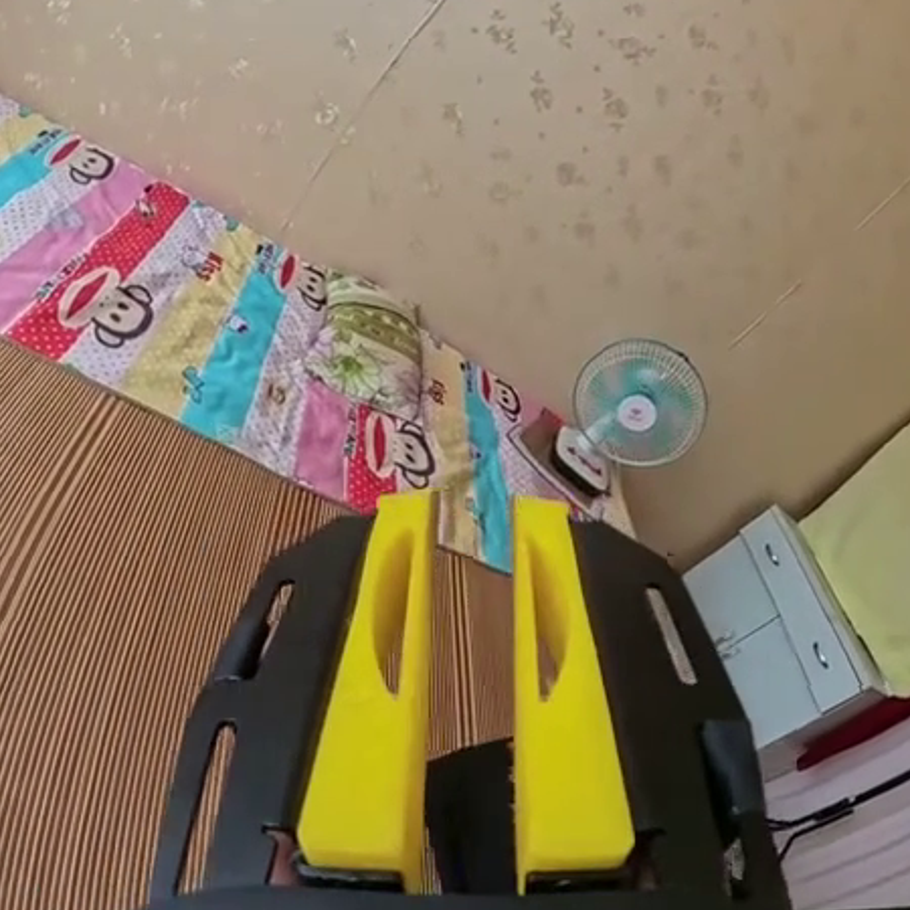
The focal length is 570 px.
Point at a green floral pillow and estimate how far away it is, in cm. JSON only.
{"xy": [369, 340], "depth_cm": 144.8}
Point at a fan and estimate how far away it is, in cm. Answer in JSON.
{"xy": [638, 401], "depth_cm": 166.2}
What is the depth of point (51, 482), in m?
0.71
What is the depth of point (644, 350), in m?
1.62
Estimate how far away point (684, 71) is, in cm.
131.0
